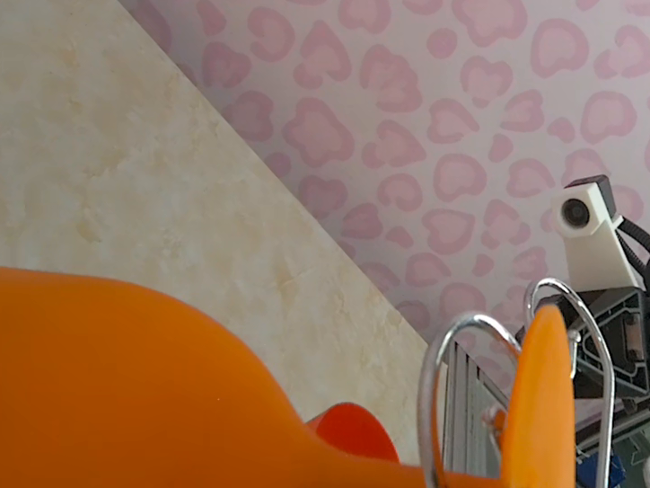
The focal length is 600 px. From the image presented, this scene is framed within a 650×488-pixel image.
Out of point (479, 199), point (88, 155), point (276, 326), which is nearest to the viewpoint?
point (88, 155)

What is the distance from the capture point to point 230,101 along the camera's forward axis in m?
0.790

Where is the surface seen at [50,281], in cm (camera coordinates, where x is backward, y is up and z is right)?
(-17.8, -0.8, -6.4)

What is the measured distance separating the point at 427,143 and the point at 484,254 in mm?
181

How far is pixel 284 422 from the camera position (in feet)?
0.498

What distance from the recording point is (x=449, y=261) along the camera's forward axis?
0.854m

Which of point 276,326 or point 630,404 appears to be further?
point 276,326

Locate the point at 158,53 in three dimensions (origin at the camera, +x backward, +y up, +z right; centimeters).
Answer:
(-69.2, 18.9, -16.3)

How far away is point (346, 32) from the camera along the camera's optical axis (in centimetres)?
71.1

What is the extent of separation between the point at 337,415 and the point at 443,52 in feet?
1.491

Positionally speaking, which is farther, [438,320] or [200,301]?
[438,320]

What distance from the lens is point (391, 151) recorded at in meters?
0.781

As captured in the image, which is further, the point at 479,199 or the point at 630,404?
the point at 479,199

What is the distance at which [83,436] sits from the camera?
0.147m

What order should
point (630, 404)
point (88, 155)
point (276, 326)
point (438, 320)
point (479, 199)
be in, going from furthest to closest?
point (438, 320) → point (479, 199) → point (276, 326) → point (88, 155) → point (630, 404)

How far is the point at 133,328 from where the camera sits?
162 millimetres

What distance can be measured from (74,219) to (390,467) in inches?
17.36

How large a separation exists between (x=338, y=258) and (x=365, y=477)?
635mm

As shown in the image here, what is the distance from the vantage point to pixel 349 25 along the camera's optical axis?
0.705m

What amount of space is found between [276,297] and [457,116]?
0.297 m

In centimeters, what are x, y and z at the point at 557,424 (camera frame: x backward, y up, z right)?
(-12.0, -3.5, 4.8)

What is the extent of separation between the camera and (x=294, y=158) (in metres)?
0.815

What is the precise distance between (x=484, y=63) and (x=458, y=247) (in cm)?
25.5
